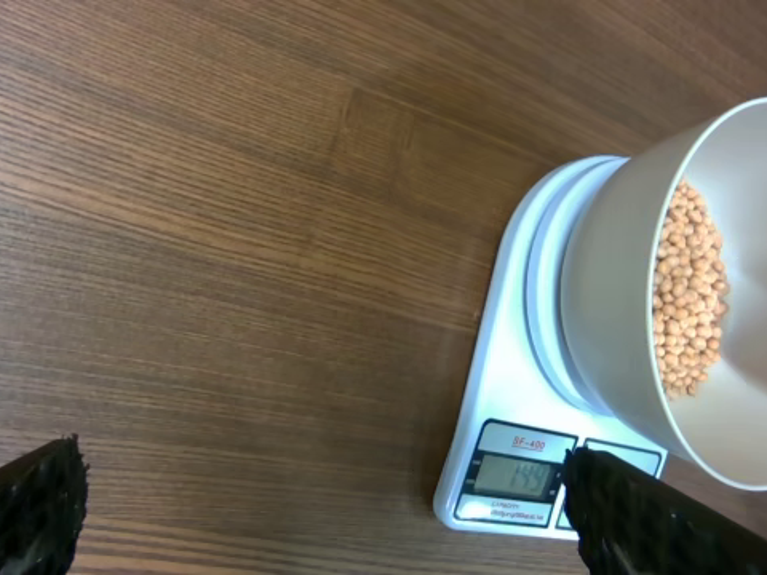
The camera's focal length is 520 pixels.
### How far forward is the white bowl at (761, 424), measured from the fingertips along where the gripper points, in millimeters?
Around 128 mm

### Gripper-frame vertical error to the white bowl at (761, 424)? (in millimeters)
Down 99 mm

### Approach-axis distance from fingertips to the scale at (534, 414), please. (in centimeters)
Around 14.4 cm

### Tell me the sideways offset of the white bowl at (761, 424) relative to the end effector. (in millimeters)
Right 209 mm

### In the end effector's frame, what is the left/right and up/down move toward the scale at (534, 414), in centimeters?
Right 10.3 cm and down 10.6 cm

